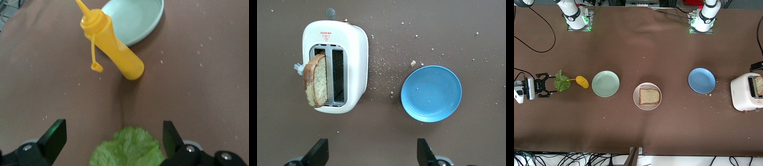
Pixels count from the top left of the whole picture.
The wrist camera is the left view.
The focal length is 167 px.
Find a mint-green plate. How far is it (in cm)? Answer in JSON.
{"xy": [137, 13], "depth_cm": 42.5}
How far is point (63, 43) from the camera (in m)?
0.53
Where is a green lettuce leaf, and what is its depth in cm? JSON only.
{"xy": [128, 151], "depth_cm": 25.3}
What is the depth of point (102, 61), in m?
0.40
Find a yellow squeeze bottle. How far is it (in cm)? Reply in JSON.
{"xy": [112, 47], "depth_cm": 26.6}
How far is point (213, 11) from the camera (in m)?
0.33
